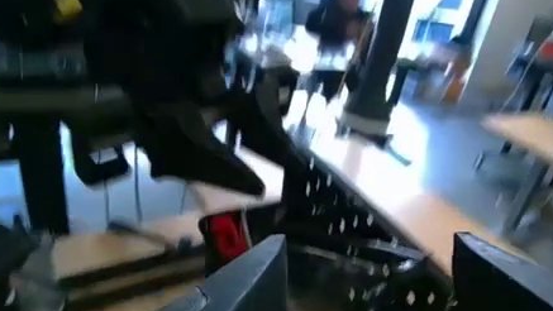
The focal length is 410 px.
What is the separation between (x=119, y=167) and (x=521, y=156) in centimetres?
393.7

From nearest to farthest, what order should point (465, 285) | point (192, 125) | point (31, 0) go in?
point (465, 285)
point (192, 125)
point (31, 0)

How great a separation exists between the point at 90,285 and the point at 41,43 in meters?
0.478

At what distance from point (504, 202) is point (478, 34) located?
2.103 meters

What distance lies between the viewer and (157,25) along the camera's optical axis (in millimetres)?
309

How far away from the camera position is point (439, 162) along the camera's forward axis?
3.118m

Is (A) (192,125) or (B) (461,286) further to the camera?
(A) (192,125)

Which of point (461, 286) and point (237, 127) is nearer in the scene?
point (461, 286)

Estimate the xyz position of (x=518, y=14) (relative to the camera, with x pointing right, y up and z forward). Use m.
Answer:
(2.437, 1.433, 3.913)

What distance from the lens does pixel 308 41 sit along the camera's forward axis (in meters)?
2.846

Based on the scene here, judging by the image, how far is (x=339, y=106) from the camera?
2070 mm

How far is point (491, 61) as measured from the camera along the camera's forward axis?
4.093 metres

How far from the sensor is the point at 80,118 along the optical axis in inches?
9.68

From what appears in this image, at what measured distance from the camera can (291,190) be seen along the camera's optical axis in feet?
1.003

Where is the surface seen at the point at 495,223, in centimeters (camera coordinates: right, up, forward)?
(141.8, -43.6, 246.7)

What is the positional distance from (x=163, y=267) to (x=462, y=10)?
4152 mm

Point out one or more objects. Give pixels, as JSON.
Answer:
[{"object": "glasses", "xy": [327, 283]}]

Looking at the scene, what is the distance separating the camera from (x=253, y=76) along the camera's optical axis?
13.06 inches
